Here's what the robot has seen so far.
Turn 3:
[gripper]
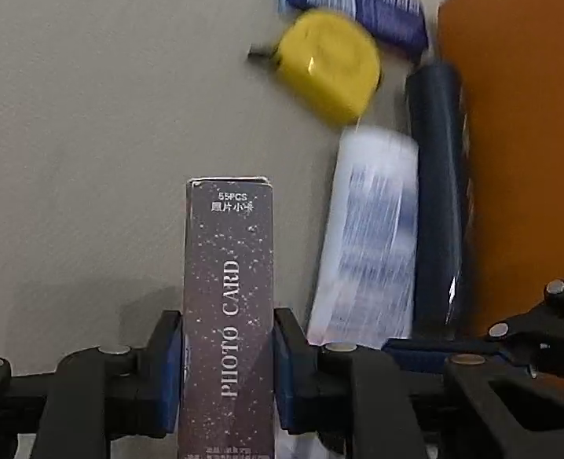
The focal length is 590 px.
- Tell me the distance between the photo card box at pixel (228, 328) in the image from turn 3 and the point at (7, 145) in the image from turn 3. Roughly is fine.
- 13 cm.
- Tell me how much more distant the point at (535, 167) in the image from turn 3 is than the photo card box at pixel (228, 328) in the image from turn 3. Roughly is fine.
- 12 cm.
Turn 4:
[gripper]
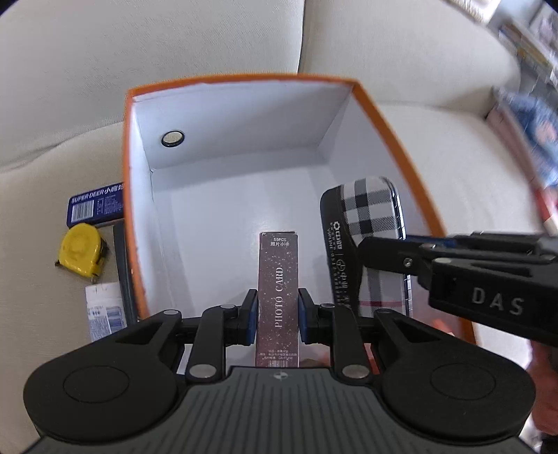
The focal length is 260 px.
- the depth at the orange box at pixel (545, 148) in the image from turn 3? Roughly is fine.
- 26 cm.
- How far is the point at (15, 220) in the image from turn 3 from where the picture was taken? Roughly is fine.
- 21 cm.
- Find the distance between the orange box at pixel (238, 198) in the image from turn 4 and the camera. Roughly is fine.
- 26 cm.
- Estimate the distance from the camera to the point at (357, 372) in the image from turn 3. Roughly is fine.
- 10 cm.
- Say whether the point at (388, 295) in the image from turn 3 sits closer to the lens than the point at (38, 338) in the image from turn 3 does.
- No.
